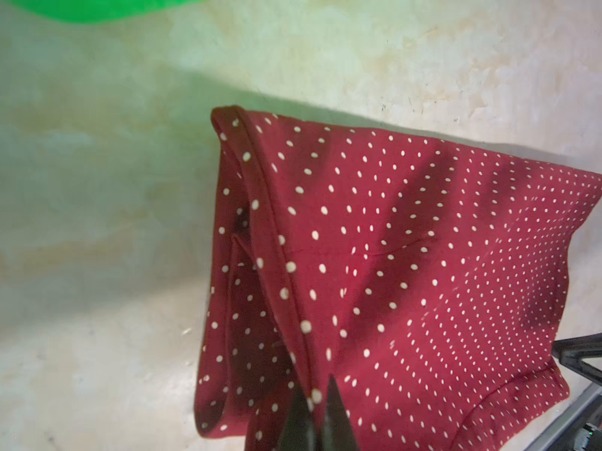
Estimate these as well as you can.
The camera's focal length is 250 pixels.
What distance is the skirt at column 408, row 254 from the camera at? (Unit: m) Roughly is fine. 0.16 m.
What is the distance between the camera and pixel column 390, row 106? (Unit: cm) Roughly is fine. 17 cm.
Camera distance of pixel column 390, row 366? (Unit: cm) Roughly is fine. 17 cm.
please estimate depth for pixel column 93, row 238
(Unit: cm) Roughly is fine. 11 cm.
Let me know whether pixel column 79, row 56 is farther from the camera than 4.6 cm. Yes.
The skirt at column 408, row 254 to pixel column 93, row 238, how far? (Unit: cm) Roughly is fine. 16 cm.
